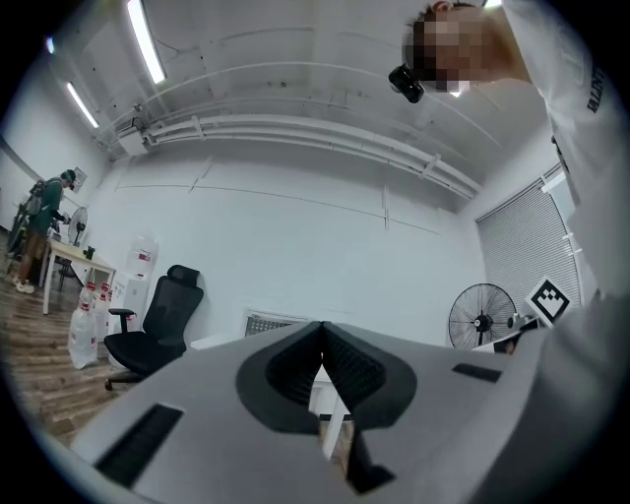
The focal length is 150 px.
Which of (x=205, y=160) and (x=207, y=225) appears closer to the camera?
(x=207, y=225)

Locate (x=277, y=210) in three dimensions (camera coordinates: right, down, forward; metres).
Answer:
(-0.421, -0.441, 1.510)

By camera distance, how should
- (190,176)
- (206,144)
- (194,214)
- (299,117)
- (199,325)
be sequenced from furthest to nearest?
(206,144)
(190,176)
(194,214)
(299,117)
(199,325)

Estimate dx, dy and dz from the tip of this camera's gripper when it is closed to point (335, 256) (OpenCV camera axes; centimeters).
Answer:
(16.6, -0.9, 129.8)

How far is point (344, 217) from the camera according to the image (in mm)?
1565

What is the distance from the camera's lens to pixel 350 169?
1.85 meters

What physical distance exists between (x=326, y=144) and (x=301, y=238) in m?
1.11

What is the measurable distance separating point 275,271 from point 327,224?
69.4 cm

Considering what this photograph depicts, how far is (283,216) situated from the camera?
149.4 cm

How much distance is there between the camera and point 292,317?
767 millimetres

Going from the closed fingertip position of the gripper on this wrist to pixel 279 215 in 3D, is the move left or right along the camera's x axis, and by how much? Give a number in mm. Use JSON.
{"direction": "left", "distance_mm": 402}

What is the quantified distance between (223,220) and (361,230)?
1470mm

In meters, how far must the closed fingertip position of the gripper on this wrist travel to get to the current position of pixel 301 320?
0.75

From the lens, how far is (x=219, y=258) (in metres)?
1.28

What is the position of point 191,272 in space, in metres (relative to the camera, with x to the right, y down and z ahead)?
(-1.184, 0.193, 1.153)

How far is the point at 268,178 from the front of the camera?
1.65 metres

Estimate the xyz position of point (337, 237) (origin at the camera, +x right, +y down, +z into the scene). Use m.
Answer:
(0.202, -0.141, 1.475)

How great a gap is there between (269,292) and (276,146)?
2.04 metres

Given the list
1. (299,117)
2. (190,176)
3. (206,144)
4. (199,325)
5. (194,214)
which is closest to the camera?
(199,325)

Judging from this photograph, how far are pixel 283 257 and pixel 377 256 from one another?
93.8 cm

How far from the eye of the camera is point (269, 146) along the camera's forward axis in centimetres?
188.1

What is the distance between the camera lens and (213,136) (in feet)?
4.51

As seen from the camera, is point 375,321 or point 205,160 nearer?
point 375,321

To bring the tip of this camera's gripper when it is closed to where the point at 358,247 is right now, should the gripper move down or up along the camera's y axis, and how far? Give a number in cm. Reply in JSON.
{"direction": "up", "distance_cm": 9.6}

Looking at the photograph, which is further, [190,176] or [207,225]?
[190,176]

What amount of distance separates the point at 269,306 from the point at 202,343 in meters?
0.63

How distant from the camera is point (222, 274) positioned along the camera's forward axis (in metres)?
1.24
